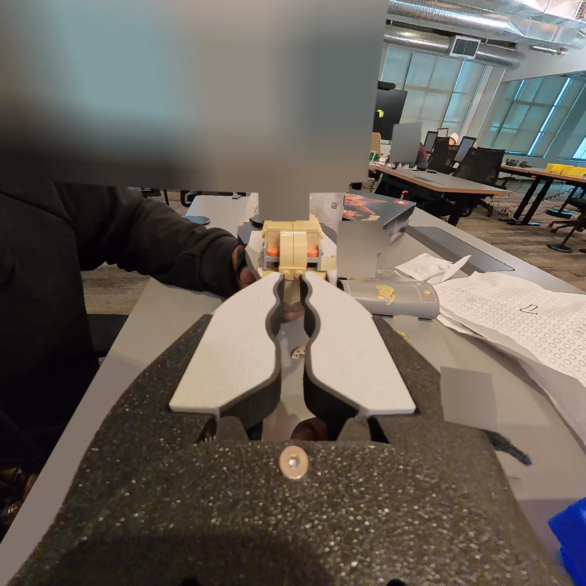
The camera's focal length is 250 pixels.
Guess how far the surface at (154, 560) is from the lens. (in centimetres) Answer in a sentence. Answer: The z-distance from the camera to the surface at (154, 560) is 3.8 cm.
The surface at (550, 327) or the surface at (561, 550), farther from camera? Answer in a sentence. Answer: Looking at the surface at (550, 327) and the surface at (561, 550), the one further back is the surface at (550, 327).
The surface at (580, 377) vs the surface at (247, 310): is the first one nearer the camera? Yes or no? Answer: no
How far are the surface at (154, 560) and the surface at (561, 550) from each other in centimetres? Answer in a sentence. Answer: The distance from the surface at (154, 560) to the surface at (561, 550) is 25.6 cm.
